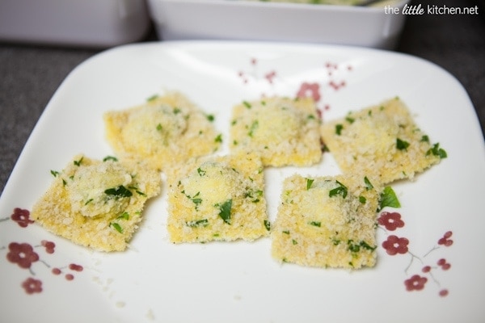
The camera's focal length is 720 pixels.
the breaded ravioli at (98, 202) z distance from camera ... 34.0 cm
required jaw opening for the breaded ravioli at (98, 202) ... 4.6 cm
